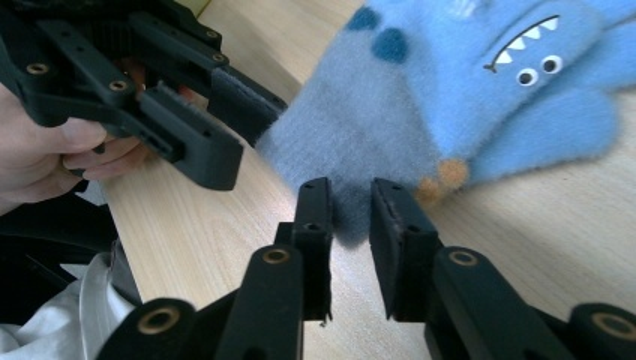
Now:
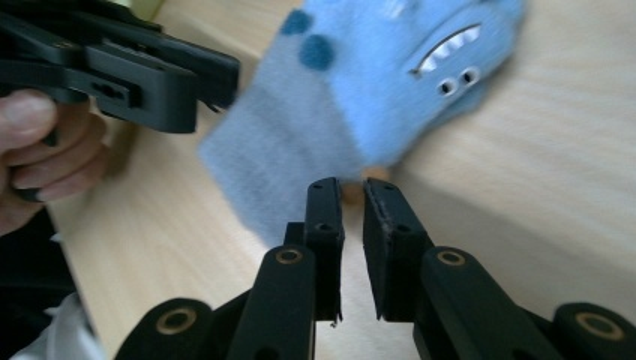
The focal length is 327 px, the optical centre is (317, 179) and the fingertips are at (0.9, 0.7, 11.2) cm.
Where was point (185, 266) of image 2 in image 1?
[243, 243]
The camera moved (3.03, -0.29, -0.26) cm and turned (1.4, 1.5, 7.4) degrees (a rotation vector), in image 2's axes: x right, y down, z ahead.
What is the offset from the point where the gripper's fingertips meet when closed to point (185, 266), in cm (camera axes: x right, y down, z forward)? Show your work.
Match in image 1: (243, 243)
Lens distortion: small
Corrected for the turn = (243, 243) rotated by (-1.4, -1.5, -7.4) degrees = (243, 261)
Shift in x = 243 − 185 = 58 px
Pixels from centre = 243 − 317 = -74 px
Depth = (focal length × move right − pixels from centre × move ahead) ÷ shift = (327 × 3.03 − (-74) × (-0.26)) ÷ 58 = (990.81 − 19.24) ÷ 58 = 971.57 ÷ 58 = 16.8 cm
Right of the camera = (x − centre x) × depth ÷ focal length = (185 − 317) × 16.8 ÷ 327 = -6.8 cm
Down from the camera = (y − centre y) × depth ÷ focal length = (266 − 179) × 16.8 ÷ 327 = 4.5 cm
From the fingertips = (right, down, depth) − fingertips = (-6.8, 4.5, 16.8) − (0.9, 0.7, 11.2) = (-7.7, 3.8, 5.6) cm
Between the fingers? no
